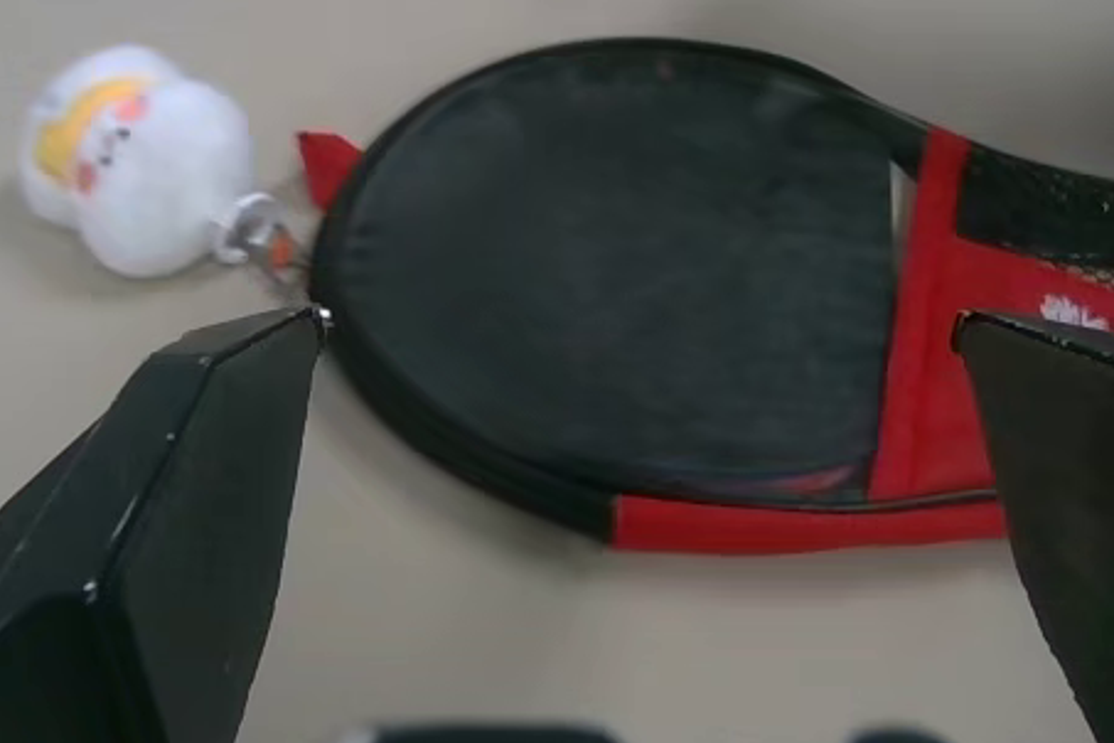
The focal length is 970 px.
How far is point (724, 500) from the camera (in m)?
0.211
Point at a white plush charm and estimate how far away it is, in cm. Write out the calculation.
Location: (134, 148)
Edges: (38, 102), (228, 219)
Size in pixels = sqrt((228 - 38)^2 + (219 - 102)^2) = 223 px
Physical size: about 6.1 cm
Distance = focal length * physical size / size in pixels = 970 * 6.1 / 223 = 26.5 cm
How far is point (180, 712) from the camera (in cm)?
6.5
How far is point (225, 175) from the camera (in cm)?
27.0
